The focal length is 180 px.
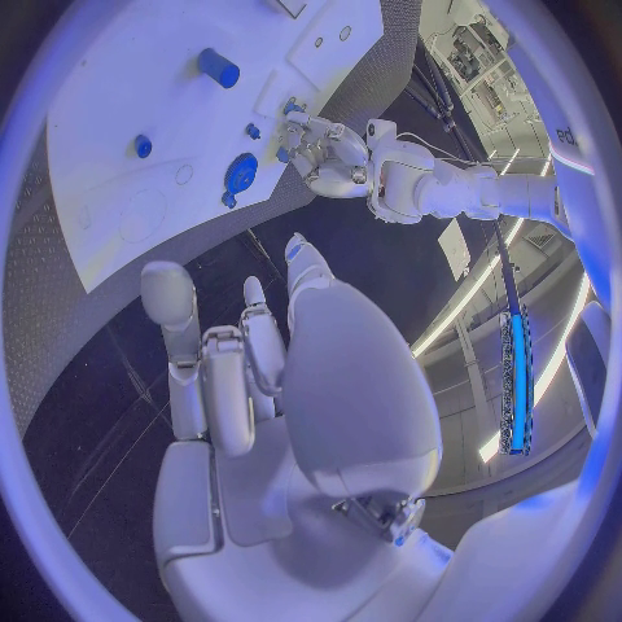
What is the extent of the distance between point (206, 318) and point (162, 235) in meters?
0.630

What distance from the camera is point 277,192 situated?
0.427 metres

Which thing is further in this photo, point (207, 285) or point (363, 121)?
point (207, 285)

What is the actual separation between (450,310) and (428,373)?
789mm

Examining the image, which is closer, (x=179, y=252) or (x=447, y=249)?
(x=179, y=252)

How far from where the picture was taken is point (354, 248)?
1054 millimetres

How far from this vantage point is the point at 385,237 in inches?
39.51

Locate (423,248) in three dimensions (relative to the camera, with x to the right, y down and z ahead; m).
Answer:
(0.779, -0.330, 0.967)

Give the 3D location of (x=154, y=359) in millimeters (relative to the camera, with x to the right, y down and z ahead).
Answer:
(-627, 164, 565)

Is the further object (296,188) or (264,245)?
(264,245)

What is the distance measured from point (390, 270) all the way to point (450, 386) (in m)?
2.254

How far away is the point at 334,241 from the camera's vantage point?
3.497 ft

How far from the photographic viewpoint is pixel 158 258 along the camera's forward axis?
0.215 meters

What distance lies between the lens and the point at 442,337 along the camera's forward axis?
200.7 centimetres

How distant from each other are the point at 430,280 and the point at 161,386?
1.573m

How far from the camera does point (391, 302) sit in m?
1.084

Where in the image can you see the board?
(130,195)

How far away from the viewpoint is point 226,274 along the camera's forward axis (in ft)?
2.909
